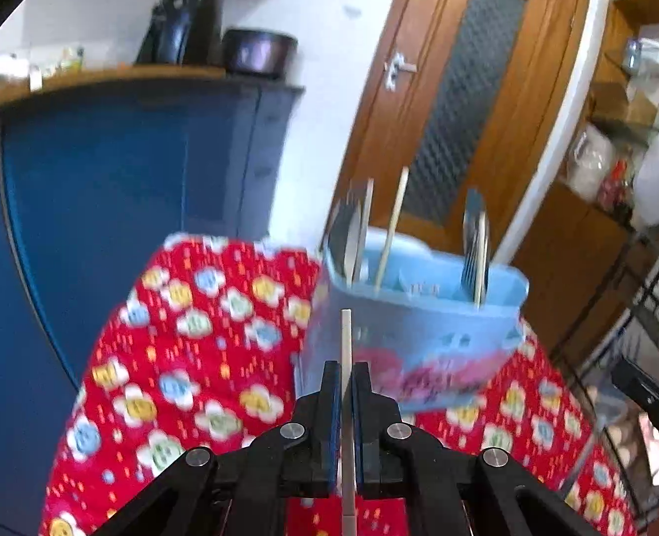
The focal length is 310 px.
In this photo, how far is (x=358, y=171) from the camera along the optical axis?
4.422 ft

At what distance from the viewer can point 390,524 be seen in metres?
0.164

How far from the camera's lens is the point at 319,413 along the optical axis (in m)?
0.085

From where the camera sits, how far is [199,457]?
63 mm

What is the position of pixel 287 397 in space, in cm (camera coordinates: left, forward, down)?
(3.9, 25.7, 11.5)

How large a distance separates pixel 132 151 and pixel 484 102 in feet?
4.304

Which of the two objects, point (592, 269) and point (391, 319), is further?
point (592, 269)

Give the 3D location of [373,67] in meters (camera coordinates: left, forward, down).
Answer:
(-0.172, 1.099, -0.858)

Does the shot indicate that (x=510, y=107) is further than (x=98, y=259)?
Yes

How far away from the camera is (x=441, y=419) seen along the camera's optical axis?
9.75 inches

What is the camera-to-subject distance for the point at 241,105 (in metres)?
0.821

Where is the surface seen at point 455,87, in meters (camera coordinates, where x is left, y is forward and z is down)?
(-0.524, 1.077, -0.790)

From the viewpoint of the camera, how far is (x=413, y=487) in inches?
2.21

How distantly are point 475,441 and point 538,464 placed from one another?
0.085 meters

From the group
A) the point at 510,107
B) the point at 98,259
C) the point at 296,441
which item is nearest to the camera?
the point at 296,441

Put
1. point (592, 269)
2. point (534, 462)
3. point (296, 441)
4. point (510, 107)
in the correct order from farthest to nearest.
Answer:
1. point (510, 107)
2. point (592, 269)
3. point (534, 462)
4. point (296, 441)

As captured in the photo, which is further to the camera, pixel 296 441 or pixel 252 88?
pixel 252 88

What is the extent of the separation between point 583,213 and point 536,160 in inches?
18.01

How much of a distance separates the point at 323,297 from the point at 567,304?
1.010 meters

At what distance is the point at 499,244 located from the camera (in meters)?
1.378

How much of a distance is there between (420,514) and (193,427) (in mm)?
209

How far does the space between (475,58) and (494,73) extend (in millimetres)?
106

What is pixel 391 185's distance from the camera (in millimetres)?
1356
